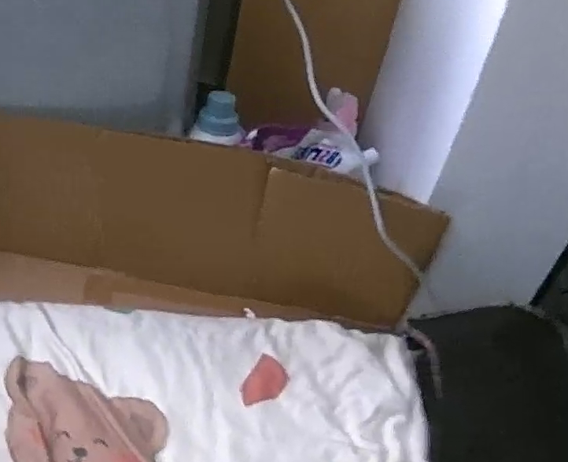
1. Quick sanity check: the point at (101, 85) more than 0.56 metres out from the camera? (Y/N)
Y
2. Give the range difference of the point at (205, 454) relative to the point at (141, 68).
-0.116 metres
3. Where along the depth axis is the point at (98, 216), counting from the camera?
0.769 metres
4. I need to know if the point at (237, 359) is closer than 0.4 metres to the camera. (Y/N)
N
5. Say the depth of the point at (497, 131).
0.691 metres
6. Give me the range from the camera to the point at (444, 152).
0.719 metres
